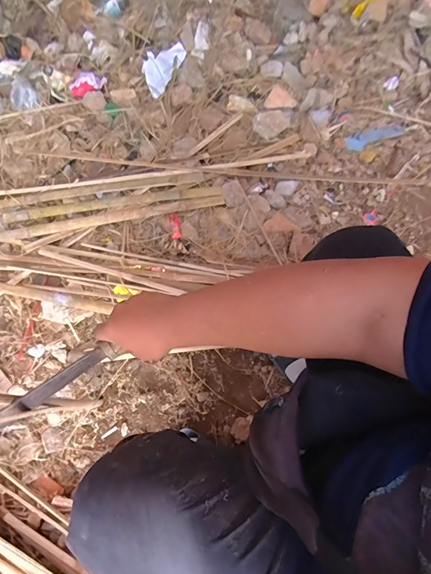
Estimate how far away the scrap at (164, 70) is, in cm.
100.7
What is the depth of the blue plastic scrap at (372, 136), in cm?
97.6
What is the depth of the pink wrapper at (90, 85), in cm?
97.4
